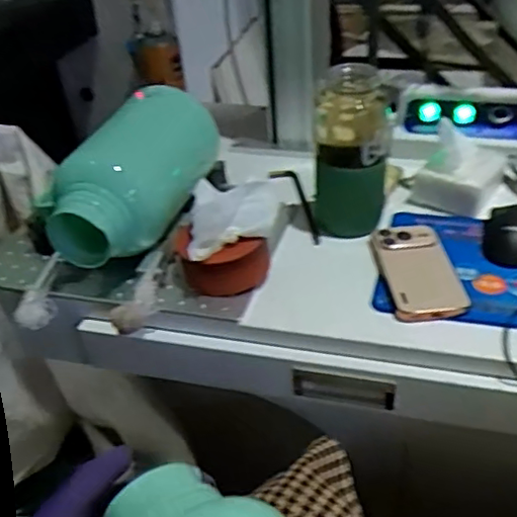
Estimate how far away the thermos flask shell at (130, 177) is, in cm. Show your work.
Edges: (56, 251), (206, 108)
Real span parallel to the image plane ~ 24.6 cm
Apparent span = sqrt((206 - 56)**2 + (251 - 108)**2) = 207 px
Focal length ~ 620 px
Distance = focal length * real span / apparent span = 620 * 24.6 / 207 = 73.7 cm
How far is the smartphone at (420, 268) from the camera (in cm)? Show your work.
Edges: (401, 226), (437, 319)
Real span parallel to the image plane ~ 11.2 cm
Apparent span = sqrt((437 - 401)**2 + (319 - 226)**2) = 100 px
Distance = focal length * real span / apparent span = 620 * 11.2 / 100 = 69.4 cm
